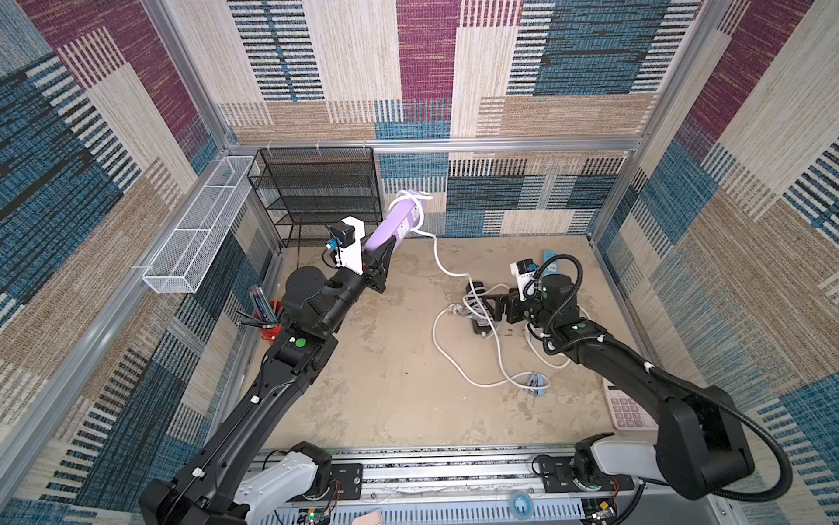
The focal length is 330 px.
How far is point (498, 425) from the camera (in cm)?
83.0
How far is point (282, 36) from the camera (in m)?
0.751
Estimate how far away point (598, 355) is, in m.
0.574
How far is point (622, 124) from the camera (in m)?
0.939
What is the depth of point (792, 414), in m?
0.603
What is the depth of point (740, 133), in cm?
67.9
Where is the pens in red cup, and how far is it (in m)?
(265, 312), 0.914 m
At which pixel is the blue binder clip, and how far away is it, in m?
(535, 383), 0.870 m
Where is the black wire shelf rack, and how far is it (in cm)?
(298, 186), 108.4 cm
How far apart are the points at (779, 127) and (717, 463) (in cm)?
60.6
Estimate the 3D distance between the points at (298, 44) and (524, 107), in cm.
58.2
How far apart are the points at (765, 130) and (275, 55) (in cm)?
104.1
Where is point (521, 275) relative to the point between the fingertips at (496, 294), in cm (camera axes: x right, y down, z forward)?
3.6, -5.0, -9.8
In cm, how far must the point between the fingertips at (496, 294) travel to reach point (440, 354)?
23.2
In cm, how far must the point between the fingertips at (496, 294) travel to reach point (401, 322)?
31.6
